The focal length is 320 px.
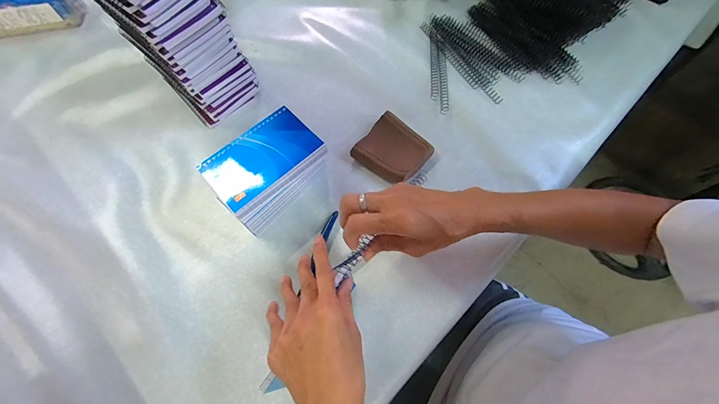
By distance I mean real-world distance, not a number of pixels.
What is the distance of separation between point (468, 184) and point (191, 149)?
1.312 feet

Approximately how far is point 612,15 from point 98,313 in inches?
34.38

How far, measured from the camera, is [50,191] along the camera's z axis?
43.3 centimetres

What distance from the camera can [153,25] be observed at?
33.4cm

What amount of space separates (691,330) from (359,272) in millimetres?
287

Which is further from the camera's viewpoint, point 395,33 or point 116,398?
point 395,33

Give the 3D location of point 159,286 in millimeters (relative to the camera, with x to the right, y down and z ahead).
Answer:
(-245, 103, 388)

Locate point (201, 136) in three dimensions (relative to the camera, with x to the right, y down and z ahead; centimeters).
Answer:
(-23.6, -9.7, 47.3)

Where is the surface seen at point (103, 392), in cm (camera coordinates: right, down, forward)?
(-28.1, 20.9, 34.9)

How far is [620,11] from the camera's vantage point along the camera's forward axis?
0.533m

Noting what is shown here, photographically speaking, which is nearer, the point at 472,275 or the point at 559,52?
the point at 472,275

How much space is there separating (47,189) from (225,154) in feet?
0.912

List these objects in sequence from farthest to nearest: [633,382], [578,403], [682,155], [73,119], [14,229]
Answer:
[682,155] → [73,119] → [14,229] → [578,403] → [633,382]

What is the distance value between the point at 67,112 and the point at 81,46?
0.463 feet

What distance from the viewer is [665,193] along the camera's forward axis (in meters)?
1.409

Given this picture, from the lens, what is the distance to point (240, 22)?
55.0 cm

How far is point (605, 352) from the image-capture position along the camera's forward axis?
0.262 metres

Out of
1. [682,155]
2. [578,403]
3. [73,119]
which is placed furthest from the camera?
[682,155]

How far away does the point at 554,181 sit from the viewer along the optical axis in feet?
1.447

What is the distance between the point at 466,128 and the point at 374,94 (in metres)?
0.152

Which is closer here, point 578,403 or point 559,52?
point 578,403

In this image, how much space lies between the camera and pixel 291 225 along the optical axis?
417 mm

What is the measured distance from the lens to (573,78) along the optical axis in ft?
1.637
